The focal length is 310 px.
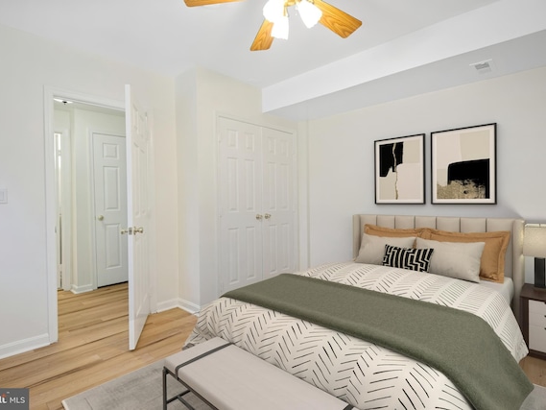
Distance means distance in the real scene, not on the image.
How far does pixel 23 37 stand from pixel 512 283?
440cm

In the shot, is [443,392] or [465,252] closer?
[443,392]

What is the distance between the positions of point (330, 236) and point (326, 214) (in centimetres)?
28

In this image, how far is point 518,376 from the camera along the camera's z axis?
151 centimetres

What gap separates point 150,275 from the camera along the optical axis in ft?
10.3

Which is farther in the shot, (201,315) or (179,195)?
(179,195)

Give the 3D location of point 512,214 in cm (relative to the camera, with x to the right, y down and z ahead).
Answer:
(207, 8, 271)

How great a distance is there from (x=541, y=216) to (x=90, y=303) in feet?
14.7

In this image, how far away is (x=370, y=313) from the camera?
5.56 ft

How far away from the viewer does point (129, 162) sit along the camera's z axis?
2.41 m

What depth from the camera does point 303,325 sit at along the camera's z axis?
1.64 m

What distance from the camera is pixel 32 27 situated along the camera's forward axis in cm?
240

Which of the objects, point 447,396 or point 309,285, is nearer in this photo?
point 447,396

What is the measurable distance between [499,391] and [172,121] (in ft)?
11.1

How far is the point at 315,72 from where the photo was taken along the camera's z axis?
3205mm

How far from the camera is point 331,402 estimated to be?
123cm

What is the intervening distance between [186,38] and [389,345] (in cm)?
265

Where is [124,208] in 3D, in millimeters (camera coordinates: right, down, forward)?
(-2090, 55, 4348)

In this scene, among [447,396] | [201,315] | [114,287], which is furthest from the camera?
[114,287]

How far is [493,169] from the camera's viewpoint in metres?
2.77

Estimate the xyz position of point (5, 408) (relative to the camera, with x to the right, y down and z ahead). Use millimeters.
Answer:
(-1500, 1140, 1727)

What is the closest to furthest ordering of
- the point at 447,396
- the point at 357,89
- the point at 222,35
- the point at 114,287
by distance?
the point at 447,396 → the point at 222,35 → the point at 357,89 → the point at 114,287

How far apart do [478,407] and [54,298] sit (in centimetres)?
294
